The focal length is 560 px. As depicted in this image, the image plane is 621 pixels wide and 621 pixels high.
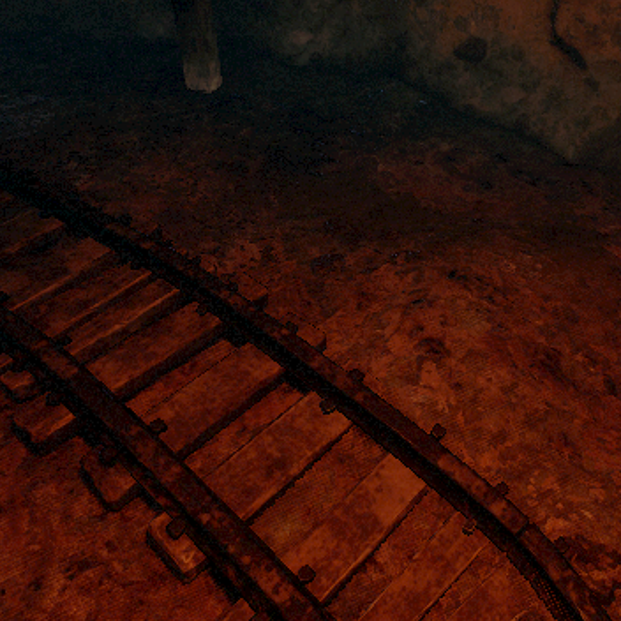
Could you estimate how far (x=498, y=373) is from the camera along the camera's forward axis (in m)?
2.46

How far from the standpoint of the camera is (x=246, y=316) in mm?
2685

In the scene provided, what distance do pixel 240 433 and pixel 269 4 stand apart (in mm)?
3992

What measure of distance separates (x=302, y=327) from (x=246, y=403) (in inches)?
18.2

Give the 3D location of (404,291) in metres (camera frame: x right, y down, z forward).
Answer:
(0.51, -0.10, 2.90)

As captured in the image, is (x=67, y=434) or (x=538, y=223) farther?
(x=538, y=223)

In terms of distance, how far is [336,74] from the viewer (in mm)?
5087

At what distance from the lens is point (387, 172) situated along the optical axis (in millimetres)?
4002

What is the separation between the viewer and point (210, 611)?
2.04 m

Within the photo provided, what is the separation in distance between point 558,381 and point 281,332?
1282mm

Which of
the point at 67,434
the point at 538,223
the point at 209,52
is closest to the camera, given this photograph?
the point at 67,434

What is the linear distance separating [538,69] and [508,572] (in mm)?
3635

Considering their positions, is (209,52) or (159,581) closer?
(159,581)

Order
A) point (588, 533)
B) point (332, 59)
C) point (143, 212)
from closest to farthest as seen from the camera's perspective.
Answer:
point (588, 533) → point (143, 212) → point (332, 59)

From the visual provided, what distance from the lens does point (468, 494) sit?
2.03m

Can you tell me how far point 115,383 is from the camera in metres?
2.55

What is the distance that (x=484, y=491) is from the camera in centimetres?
203

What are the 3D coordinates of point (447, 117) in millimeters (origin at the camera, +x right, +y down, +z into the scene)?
(1169, -1639, 4561)

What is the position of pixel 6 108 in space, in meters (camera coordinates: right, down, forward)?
(-2.13, -1.47, 4.37)

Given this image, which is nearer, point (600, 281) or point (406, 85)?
point (600, 281)

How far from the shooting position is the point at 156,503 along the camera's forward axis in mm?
2269

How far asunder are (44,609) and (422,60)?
441 centimetres

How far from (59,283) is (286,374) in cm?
125
